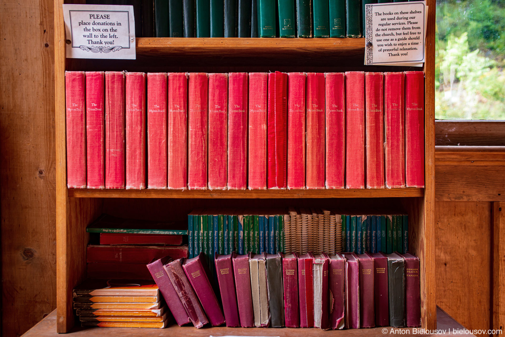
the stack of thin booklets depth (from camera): 27.0 in.
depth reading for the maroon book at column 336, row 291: 26.5 in.
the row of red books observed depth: 25.9 in.
